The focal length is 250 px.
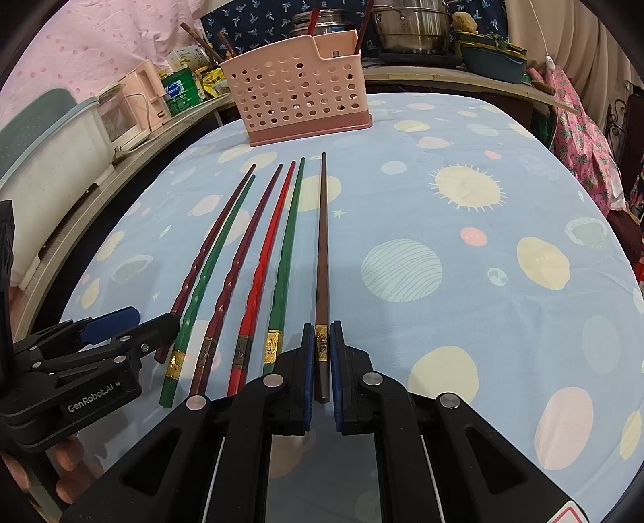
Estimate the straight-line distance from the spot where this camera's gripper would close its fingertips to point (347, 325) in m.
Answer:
0.01

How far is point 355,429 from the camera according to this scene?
2.50 inches

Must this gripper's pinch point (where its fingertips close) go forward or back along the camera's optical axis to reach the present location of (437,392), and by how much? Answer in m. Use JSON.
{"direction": "back", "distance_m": 0.032}

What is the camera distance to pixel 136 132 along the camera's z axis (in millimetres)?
463

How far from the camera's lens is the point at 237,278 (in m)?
0.17

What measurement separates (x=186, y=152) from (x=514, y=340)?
0.59m

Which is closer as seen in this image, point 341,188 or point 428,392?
point 428,392

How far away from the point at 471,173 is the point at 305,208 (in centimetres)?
15.6

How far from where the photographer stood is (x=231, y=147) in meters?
0.36

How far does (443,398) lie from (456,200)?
158 millimetres

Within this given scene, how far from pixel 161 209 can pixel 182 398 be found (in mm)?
266

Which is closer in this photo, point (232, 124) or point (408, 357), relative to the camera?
point (408, 357)

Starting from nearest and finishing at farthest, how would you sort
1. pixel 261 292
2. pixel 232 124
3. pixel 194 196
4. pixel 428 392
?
pixel 428 392, pixel 261 292, pixel 194 196, pixel 232 124

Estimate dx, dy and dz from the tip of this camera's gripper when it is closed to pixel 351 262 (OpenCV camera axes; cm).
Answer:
(1.6, -4.2, 2.6)

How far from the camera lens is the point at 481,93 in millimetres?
466

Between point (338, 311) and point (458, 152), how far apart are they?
0.704 feet

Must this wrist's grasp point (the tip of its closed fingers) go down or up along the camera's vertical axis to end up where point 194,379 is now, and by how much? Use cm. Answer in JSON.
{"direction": "down", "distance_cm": 2.8}

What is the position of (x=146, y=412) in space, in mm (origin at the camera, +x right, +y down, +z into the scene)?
(-118, 95, 114)

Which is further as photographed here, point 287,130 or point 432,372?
point 287,130

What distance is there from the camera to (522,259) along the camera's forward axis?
0.411 ft

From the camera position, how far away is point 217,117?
59.5 cm

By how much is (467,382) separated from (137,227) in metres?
0.39

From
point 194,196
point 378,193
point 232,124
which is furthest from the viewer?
point 232,124

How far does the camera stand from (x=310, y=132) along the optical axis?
0.996 feet

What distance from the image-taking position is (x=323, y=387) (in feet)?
0.36

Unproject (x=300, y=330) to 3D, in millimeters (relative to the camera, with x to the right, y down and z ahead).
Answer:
(-12, 33, 134)

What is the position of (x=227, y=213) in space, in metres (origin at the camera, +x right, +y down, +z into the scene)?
(-0.093, -0.055, 0.224)
